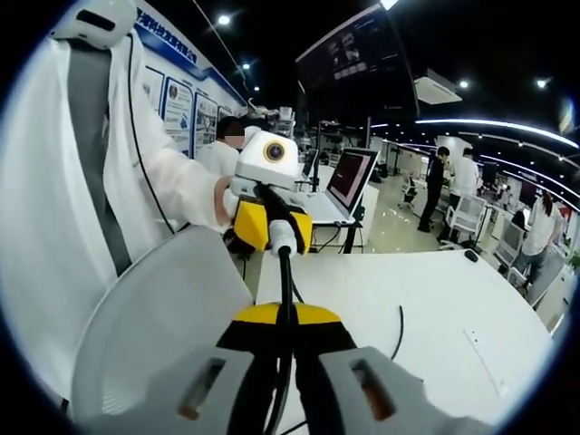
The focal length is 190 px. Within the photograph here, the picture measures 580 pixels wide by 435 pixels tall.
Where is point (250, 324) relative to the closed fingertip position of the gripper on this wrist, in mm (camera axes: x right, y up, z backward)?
(-22, 12, 48)

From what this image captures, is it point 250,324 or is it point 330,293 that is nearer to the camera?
point 250,324

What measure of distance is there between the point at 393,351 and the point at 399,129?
19.831 feet

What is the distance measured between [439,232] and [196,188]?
3837 mm

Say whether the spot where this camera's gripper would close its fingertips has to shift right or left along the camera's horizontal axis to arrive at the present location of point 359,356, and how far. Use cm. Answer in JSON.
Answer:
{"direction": "right", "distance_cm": 2.0}

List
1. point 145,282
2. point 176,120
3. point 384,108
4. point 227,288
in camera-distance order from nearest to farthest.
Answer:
point 145,282
point 227,288
point 384,108
point 176,120

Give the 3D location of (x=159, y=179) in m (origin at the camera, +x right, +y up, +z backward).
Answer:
(-0.228, 0.066, -0.271)

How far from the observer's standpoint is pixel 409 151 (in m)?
4.589

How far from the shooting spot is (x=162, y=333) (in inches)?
7.26

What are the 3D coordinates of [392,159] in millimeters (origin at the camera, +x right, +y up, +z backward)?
(3066, 1758, -4928)

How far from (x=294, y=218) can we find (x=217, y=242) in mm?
263

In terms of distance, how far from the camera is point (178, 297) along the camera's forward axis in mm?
238

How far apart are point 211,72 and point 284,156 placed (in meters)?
3.104

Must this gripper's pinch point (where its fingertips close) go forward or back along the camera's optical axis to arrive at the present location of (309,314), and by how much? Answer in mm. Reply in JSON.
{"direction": "back", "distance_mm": 35}

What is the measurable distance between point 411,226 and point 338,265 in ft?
10.855

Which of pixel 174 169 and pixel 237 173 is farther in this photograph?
pixel 174 169

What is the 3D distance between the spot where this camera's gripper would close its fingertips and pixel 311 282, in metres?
0.432

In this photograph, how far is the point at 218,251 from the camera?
14.54 inches

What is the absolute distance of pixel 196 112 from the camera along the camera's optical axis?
203.8 centimetres

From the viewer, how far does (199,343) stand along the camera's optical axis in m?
0.242

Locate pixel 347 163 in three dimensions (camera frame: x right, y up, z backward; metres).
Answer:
(0.234, 0.221, -0.733)

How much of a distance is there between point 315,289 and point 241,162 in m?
0.413

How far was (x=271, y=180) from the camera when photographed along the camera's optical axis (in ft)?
0.752

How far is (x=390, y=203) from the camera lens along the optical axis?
4.455 m

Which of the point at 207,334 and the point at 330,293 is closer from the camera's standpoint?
the point at 207,334

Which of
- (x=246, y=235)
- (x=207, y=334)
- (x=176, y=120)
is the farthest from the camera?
(x=176, y=120)

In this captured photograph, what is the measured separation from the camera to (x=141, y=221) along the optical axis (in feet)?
0.748
